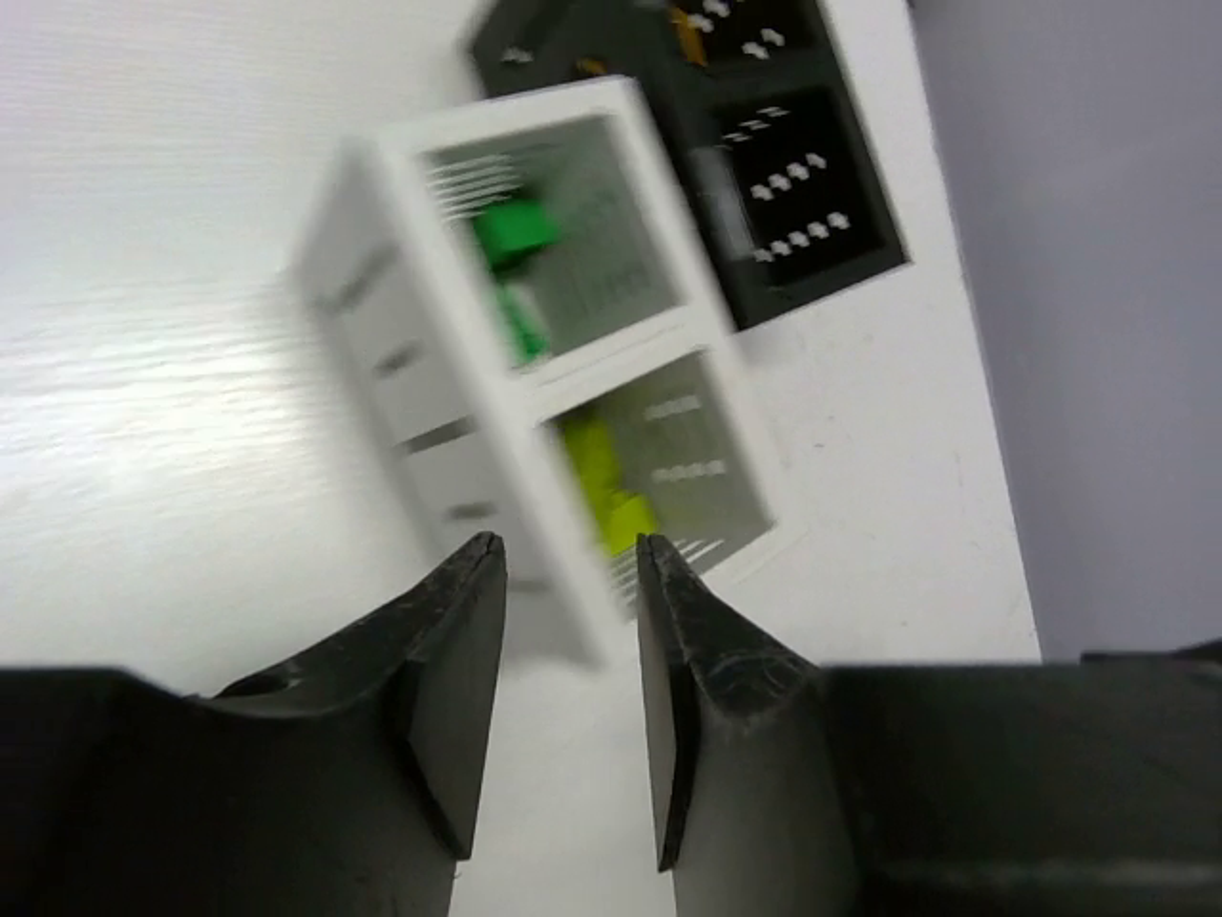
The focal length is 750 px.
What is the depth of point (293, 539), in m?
0.318
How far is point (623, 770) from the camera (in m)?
0.386
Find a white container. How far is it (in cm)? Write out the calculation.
Pixel: (625, 297)
Endpoints: (379, 432), (716, 288)
Apparent size = sqrt((716 - 379)^2 + (432 - 288)^2) = 366 px
Physical size: about 14.2 cm
Distance from the camera = focal length * physical size / apparent size = 750 * 14.2 / 366 = 29.1 cm
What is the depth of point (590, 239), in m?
0.290
